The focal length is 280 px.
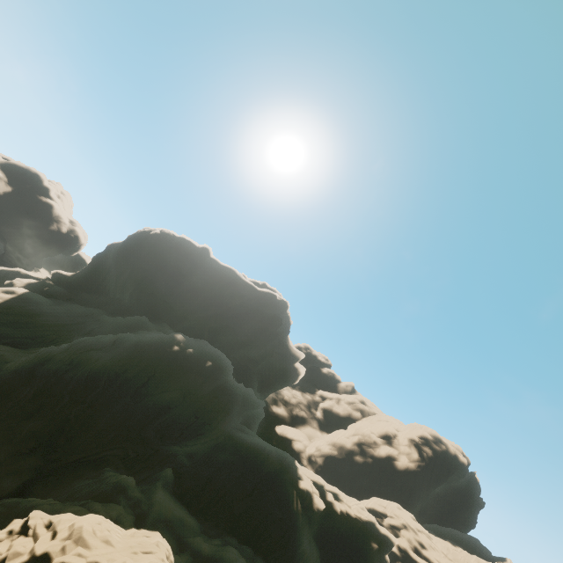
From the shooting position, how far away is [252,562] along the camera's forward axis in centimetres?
2581

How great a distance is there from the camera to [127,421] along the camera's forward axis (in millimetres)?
29000

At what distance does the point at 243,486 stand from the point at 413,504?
66062 millimetres

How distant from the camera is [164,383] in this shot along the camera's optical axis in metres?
30.3

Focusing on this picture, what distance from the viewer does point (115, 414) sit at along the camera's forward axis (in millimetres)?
28047

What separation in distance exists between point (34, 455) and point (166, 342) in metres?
14.0

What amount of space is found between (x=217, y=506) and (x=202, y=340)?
1903cm

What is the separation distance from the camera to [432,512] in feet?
258

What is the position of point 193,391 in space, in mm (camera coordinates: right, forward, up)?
(-10423, 33188, -13016)

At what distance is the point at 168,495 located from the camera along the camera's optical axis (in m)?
25.2

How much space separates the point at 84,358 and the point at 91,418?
593 centimetres

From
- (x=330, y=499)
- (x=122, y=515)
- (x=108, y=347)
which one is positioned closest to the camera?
(x=122, y=515)

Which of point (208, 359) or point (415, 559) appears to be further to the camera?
point (415, 559)

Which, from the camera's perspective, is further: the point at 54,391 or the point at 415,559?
the point at 415,559

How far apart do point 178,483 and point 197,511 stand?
3215mm

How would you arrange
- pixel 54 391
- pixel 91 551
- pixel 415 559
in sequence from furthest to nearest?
pixel 415 559, pixel 54 391, pixel 91 551

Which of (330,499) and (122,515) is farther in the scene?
(330,499)

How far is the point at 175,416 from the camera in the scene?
30031 millimetres

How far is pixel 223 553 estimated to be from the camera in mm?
23578

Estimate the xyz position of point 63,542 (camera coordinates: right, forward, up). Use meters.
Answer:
(-10.93, 14.13, -13.09)

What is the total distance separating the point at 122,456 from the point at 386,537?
34.6 m

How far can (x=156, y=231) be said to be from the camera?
180 feet

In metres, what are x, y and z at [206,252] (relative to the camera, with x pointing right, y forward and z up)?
(-14.96, 56.00, 5.86)
